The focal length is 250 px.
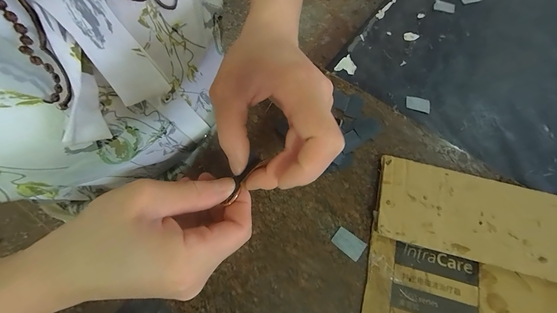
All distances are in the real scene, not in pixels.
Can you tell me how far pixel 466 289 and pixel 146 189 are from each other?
0.274 metres

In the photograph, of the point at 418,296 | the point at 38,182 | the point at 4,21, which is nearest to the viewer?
the point at 4,21

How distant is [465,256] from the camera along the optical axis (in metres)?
0.226

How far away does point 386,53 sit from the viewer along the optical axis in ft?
1.118

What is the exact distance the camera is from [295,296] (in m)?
0.225

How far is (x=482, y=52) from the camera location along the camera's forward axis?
346mm

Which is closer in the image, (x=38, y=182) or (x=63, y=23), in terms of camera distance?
(x=63, y=23)

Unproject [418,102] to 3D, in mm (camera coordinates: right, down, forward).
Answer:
(176, -67, 313)

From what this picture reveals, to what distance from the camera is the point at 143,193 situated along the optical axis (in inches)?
5.44

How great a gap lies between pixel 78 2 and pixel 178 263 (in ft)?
0.476

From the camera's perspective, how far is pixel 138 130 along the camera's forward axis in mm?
215

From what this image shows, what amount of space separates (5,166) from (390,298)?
0.996 ft

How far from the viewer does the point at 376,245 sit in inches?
9.30

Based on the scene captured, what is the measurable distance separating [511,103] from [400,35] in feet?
0.545

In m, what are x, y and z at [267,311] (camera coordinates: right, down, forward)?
(-0.010, 0.137, 0.221)

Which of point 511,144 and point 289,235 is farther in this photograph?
point 511,144

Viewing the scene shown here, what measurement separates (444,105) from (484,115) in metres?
0.047

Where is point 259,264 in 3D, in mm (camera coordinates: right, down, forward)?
(-17, 102, 234)

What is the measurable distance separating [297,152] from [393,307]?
17.3cm

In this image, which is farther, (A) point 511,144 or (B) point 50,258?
(A) point 511,144

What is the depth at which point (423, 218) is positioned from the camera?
237mm

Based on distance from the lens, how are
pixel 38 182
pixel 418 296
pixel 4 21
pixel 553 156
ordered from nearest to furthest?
pixel 4 21, pixel 38 182, pixel 418 296, pixel 553 156

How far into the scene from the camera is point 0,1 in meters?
0.112
